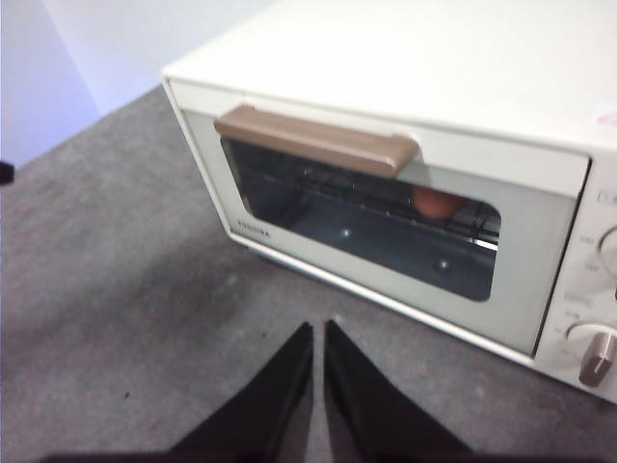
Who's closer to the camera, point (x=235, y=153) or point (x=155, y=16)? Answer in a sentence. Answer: I'd say point (x=235, y=153).
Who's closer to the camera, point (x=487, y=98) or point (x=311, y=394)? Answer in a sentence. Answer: I'd say point (x=311, y=394).
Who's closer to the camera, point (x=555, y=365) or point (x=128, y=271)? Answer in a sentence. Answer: I'd say point (x=555, y=365).
